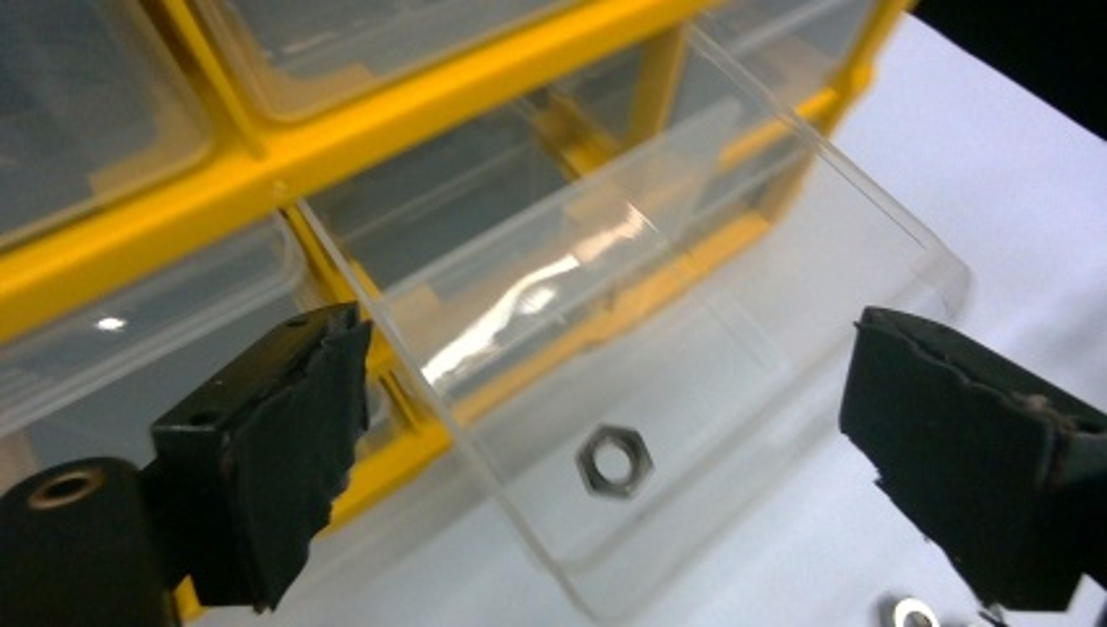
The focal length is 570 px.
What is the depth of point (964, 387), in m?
0.070
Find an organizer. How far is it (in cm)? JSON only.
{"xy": [103, 118], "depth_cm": 9.6}
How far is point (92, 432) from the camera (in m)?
0.143
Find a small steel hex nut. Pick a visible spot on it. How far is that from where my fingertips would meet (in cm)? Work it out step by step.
Where the fingertips would meet: at (602, 351), depth ≈ 11.4 cm
Small steel hex nut: at (620, 437), depth ≈ 17.7 cm
Forward = object depth − fingertip depth = 17.7 − 11.4 = 6.3 cm
Right of the fingertips ≈ 1.1 cm
Down from the fingertips ≈ 3.1 cm
Total distance = √(forward² + right² + down²) = √(6.3² + 1.1² + 3.1²) = 7.1 cm
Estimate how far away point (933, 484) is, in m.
0.076
